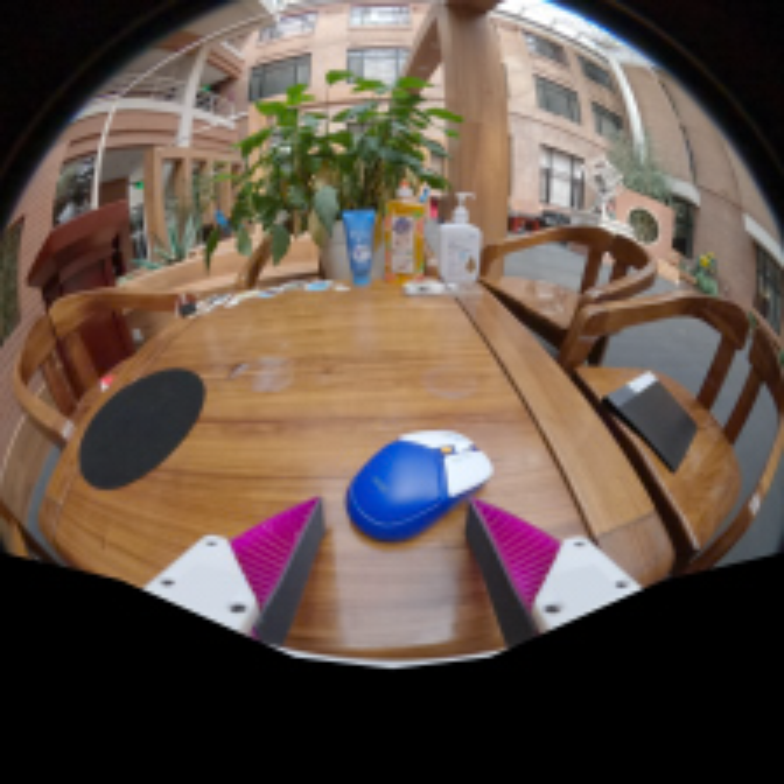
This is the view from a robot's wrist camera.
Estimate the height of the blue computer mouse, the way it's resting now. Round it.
The blue computer mouse stands 4cm high.
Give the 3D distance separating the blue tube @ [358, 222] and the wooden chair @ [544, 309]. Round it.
The real-world distance between the blue tube @ [358, 222] and the wooden chair @ [544, 309] is approximately 73cm.
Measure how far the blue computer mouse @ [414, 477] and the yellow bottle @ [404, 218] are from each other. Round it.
The blue computer mouse @ [414, 477] and the yellow bottle @ [404, 218] are 51cm apart.
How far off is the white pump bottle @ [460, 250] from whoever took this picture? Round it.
The distance from the camera to the white pump bottle @ [460, 250] comes out to 56cm.
